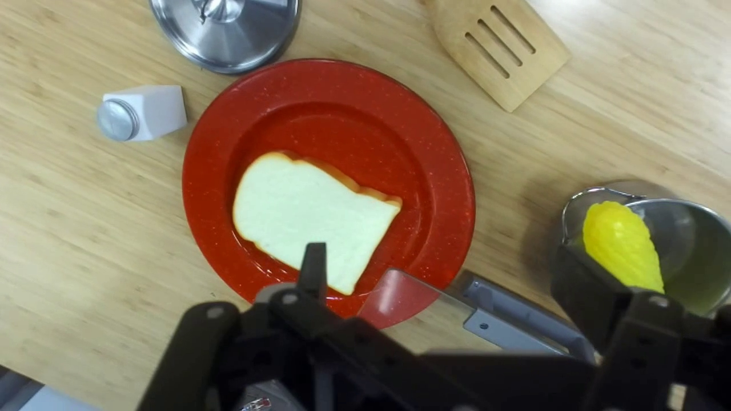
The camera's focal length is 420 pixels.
how much further is the point at (x=103, y=159) than the point at (x=447, y=108) from the cam 7.1 cm
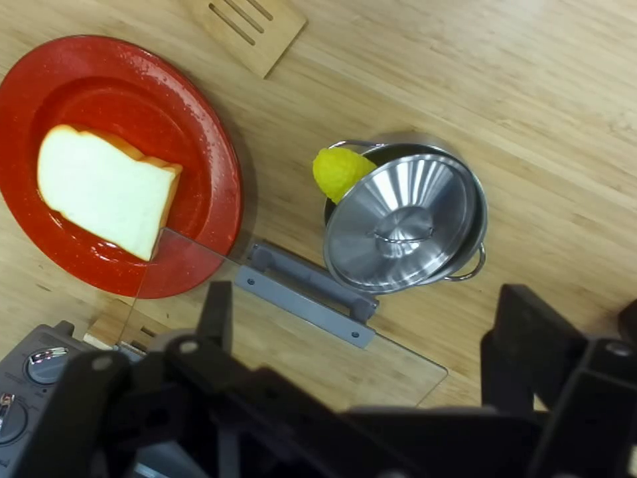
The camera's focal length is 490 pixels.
how much further is the point at (x=546, y=143) than the point at (x=562, y=366) from the cam 26.9 cm
